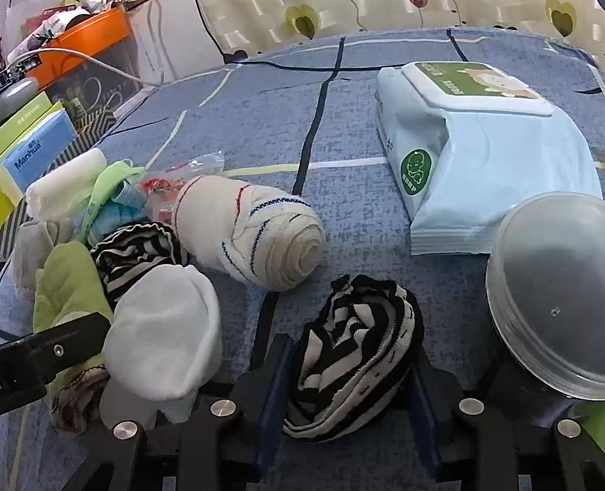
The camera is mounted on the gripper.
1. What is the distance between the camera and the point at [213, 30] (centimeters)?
Approx. 49.9 cm
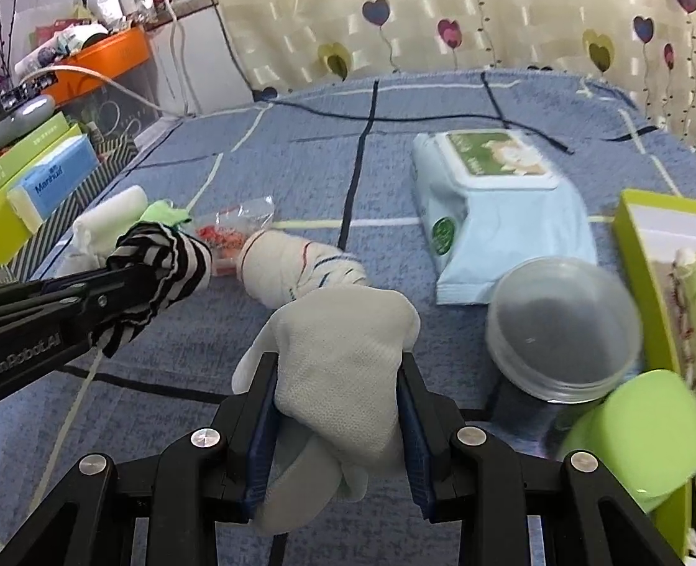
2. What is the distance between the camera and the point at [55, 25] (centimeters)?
Approx. 45.1 cm
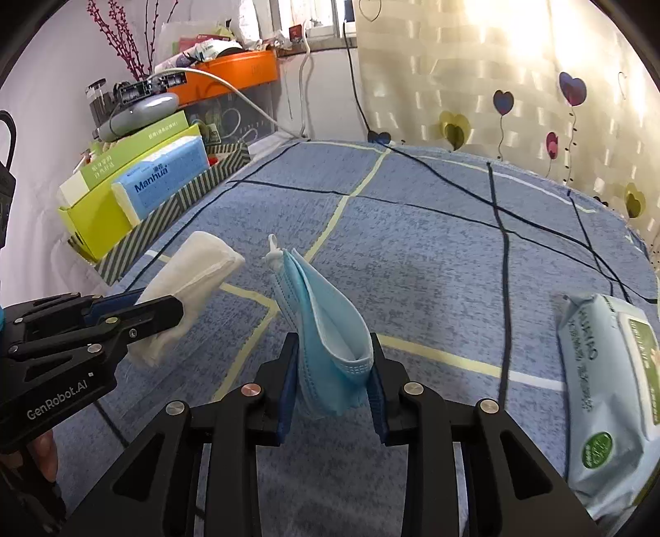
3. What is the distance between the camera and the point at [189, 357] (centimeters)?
Approx. 15.4 cm
